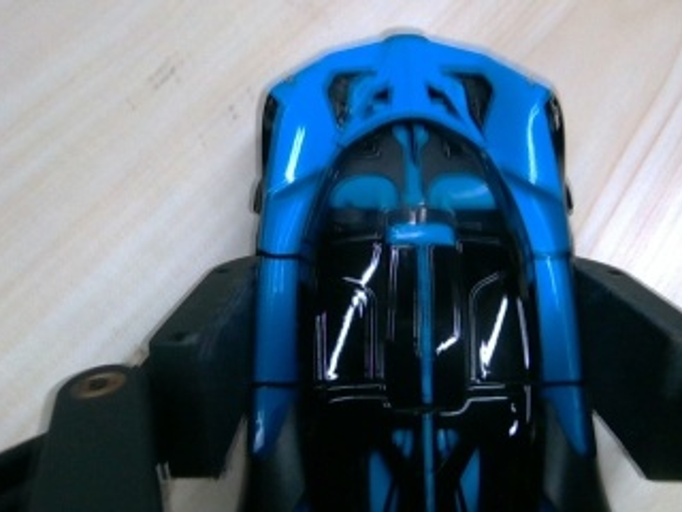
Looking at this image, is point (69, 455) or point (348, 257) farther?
point (348, 257)

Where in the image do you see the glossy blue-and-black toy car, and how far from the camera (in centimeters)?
(414, 214), 7.8 centimeters

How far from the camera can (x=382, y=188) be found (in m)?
0.08

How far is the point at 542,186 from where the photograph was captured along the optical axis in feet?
0.27

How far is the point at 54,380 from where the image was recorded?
0.12 meters

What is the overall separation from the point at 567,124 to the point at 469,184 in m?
0.06

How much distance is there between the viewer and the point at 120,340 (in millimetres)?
119

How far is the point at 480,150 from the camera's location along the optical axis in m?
0.08

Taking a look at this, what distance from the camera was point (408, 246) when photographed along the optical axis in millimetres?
75

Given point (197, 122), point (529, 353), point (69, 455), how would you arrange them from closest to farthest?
point (69, 455), point (529, 353), point (197, 122)

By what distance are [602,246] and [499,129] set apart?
50mm

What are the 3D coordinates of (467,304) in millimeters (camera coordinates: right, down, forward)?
(21, 8, 75)

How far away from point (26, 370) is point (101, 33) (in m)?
0.10

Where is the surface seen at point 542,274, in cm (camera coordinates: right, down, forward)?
(3.5, 0.3, 7.8)

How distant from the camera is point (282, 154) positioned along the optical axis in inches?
3.45

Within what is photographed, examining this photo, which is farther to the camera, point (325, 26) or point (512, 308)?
point (325, 26)

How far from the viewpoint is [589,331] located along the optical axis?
0.259 ft
